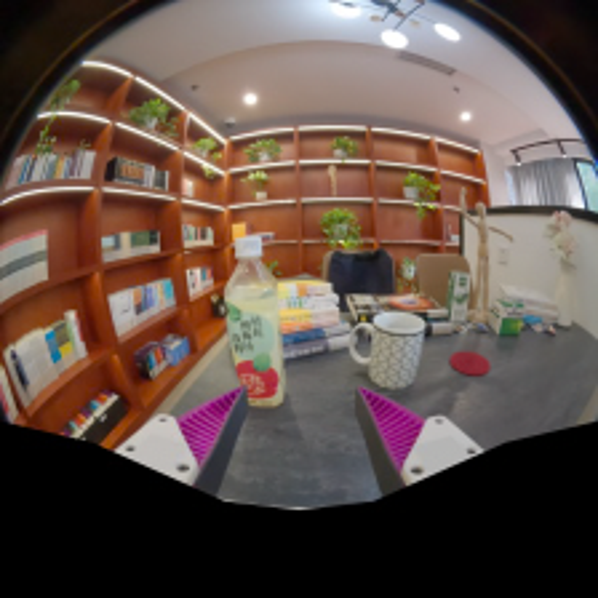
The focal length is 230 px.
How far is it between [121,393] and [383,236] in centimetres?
269.2

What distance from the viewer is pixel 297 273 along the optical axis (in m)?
2.57

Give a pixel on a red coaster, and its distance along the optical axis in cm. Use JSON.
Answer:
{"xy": [471, 361], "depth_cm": 32.0}

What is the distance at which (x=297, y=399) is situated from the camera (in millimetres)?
293

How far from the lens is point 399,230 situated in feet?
7.44

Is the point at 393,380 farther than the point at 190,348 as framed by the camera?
No

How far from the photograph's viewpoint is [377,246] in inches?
88.68

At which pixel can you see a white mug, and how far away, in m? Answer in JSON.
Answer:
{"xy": [393, 348], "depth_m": 0.276}

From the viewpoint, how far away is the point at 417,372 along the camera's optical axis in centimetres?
32.6

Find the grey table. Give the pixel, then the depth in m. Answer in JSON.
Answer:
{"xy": [300, 441], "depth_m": 0.216}

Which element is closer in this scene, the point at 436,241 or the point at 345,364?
the point at 345,364

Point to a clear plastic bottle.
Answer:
[254,327]

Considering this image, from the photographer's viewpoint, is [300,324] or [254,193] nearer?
[300,324]

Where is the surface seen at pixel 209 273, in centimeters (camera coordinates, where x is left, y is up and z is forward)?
(98.5, 26.1, 239.1)

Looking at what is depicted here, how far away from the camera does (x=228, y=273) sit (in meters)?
2.57

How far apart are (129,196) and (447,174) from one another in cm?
298.1

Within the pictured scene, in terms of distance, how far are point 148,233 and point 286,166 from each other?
155.1cm

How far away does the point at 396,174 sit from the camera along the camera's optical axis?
6.944 ft

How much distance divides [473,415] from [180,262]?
6.233 feet

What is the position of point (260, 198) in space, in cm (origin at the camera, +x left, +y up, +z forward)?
(42.7, 104.9, 230.0)

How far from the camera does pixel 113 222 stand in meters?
1.11
